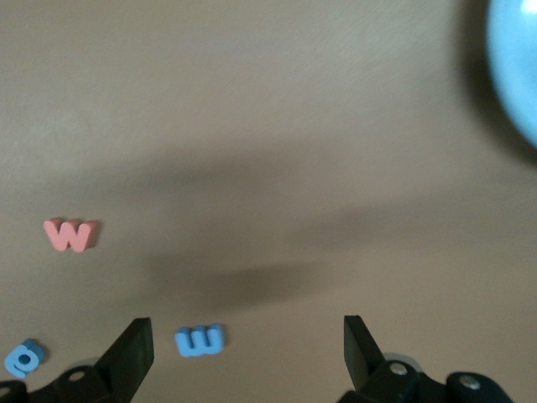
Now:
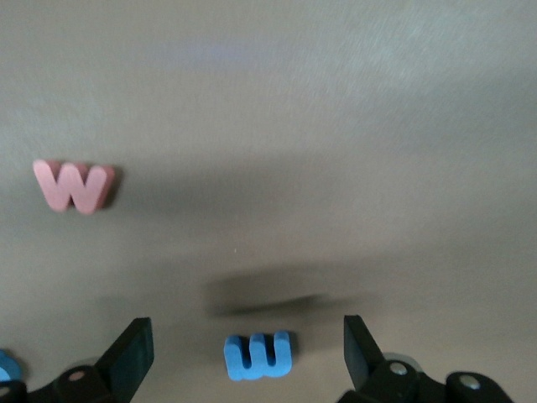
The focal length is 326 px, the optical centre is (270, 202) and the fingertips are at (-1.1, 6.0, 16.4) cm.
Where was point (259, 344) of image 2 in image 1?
[197, 332]
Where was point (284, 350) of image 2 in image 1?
[215, 336]
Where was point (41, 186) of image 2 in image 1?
[49, 236]
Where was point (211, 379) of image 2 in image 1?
[170, 356]
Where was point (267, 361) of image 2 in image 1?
[204, 343]
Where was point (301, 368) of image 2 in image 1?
[231, 348]
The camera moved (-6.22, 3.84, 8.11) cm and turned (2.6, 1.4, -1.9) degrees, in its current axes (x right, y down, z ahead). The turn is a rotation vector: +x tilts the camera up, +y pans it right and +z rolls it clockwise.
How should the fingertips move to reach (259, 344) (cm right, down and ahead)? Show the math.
Match in image 1: (197, 332)
Lens distortion: small
Corrected for the turn = (197, 332) rotated by (-2.6, -1.4, 1.9) degrees = (182, 348)
Shift in x = 182 - 259 = -77 px
Pixels from centre = 182 - 270 = -88 px
Depth = (focal length * move right - pixels from centre * move ahead) / shift = (326 * (-6.22) - (-88) * 8.11) / (-77) = (-2027.72 - (-713.68)) / (-77) = -1314.04 / (-77) = 17.1 cm
Right of the camera = (x - centre x) * depth / focal length = (259 - 270) * 17.1 / 326 = -0.6 cm
Down from the camera = (y - centre y) * depth / focal length = (344 - 202) * 17.1 / 326 = 7.4 cm
From the fingertips = (right, down, depth) - fingertips = (-0.6, 7.4, 17.1) - (-1.1, 6.0, 16.4) = (0.5, 1.4, 0.7) cm
Between the fingers? maybe
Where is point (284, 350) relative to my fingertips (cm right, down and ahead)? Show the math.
Match in image 1: (215, 336)
Lens distortion: small
Corrected for the turn = (215, 336) rotated by (-2.6, -1.4, 1.9) degrees = (201, 352)
Shift in x = 201 - 284 = -83 px
Pixels from centre = 201 - 270 = -69 px
Depth = (focal length * move right - pixels from centre * move ahead) / shift = (326 * (-6.22) - (-69) * 8.11) / (-83) = (-2027.72 - (-559.59)) / (-83) = -1468.13 / (-83) = 17.7 cm
Right of the camera = (x - centre x) * depth / focal length = (284 - 270) * 17.7 / 326 = 0.8 cm
Down from the camera = (y - centre y) * depth / focal length = (350 - 202) * 17.7 / 326 = 8.0 cm
From the fingertips = (right, down, depth) - fingertips = (0.8, 8.0, 17.7) - (-1.1, 6.0, 16.4) = (1.9, 2.0, 1.3) cm
Between the fingers? no
